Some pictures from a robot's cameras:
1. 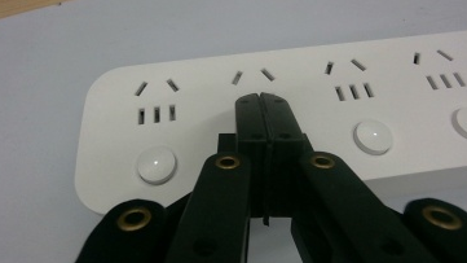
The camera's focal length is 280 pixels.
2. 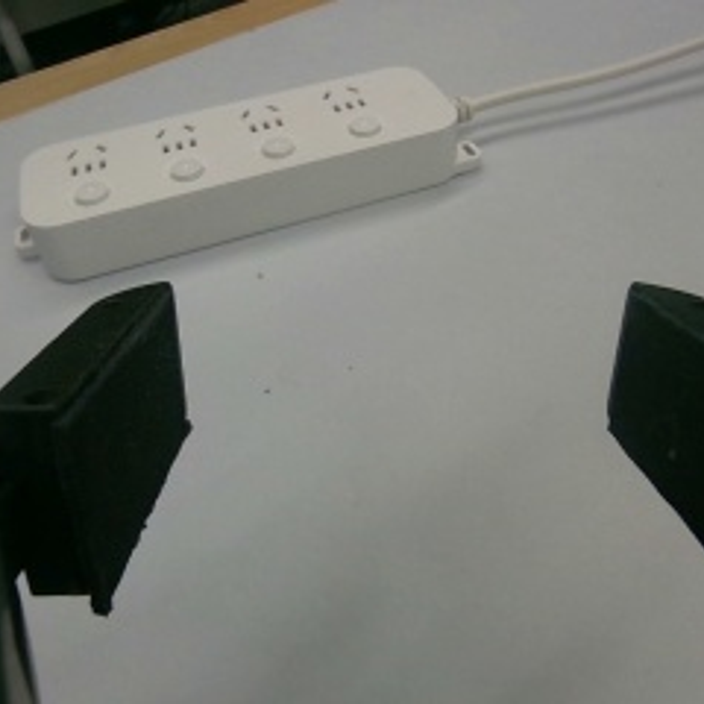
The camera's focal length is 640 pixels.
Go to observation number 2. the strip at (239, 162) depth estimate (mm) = 286
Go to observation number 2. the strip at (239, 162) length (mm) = 197
